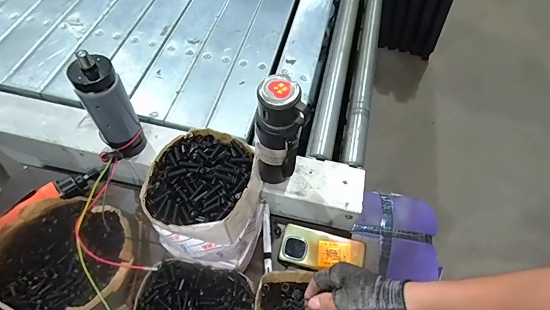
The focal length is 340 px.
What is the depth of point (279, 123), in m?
0.542
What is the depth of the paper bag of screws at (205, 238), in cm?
56.1
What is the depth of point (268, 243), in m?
0.671
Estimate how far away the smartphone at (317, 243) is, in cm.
67.6
